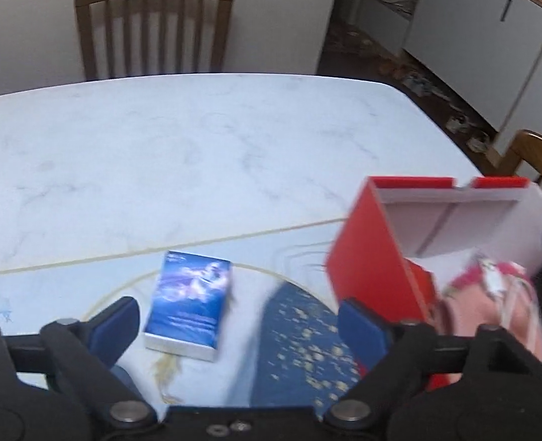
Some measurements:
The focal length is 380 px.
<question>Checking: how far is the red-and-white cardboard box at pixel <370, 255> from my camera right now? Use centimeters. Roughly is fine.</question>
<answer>24 cm</answer>
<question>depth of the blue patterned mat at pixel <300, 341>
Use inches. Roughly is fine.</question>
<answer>11 in</answer>
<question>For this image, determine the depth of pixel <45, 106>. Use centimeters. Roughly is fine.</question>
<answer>41 cm</answer>
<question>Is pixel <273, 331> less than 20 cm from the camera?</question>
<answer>no</answer>
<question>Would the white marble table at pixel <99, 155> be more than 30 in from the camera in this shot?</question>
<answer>no</answer>
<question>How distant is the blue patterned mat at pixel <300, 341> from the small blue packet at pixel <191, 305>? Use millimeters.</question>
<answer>90 mm</answer>
